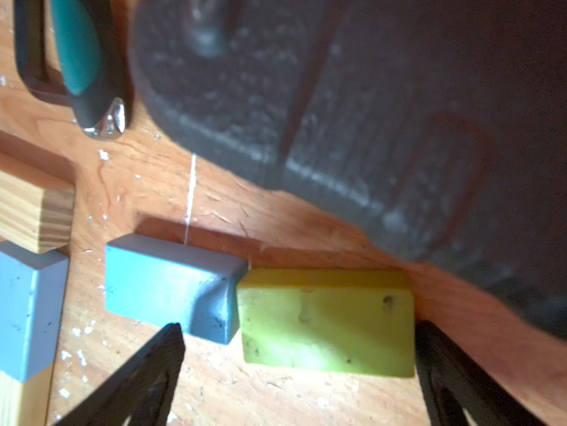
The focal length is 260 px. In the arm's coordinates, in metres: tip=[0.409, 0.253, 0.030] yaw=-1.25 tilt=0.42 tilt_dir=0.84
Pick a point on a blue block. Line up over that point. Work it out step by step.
Blue block: at (161, 279)
Spot straight below the gripper: (301, 337)
Gap right in the picture ≈ -0.057 m
Gap up in the picture ≈ 0.016 m
Picture right, in the arm's axes = (cos(yaw), sin(yaw)) = (cos(-1.25), sin(-1.25)) = (0.315, -0.949)
Picture up, in the arm's axes = (-sin(yaw), cos(yaw)) = (0.949, 0.315)
Move = gap right × picture right + gap up × picture up = -0.057 × (0.315, -0.949) + 0.016 × (0.949, 0.315) = (-0.003, 0.059) m
Goal = tip + move = (0.409, 0.253) + (-0.003, 0.059) = (0.406, 0.312) m
Length of the move = √((-0.003)² + 0.059²) = 0.059 m
Lined up before the move (within 0.02 m)? 0.059 ≥ 0.02, so no
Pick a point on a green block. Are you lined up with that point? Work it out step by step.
Green block: at (325, 324)
Spot straight below the gripper: (301, 337)
Gap right in the picture ≈ 0.009 m
Gap up in the picture ≈ 0.007 m
Picture right, in the arm's axes = (cos(yaw), sin(yaw)) = (cos(-1.25), sin(-1.25)) = (0.315, -0.949)
Picture up, in the arm's axes = (-sin(yaw), cos(yaw)) = (0.949, 0.315)
Move = gap right × picture right + gap up × picture up = 0.009 × (0.315, -0.949) + 0.007 × (0.949, 0.315) = (0.009, -0.006) m
Goal = tip + move = (0.409, 0.253) + (0.009, -0.006) = (0.418, 0.247) m
Length of the move = √(0.009² + (-0.006)²) = 0.011 m
Lined up (within 0.02 m)? 0.011 < 0.02, so yes
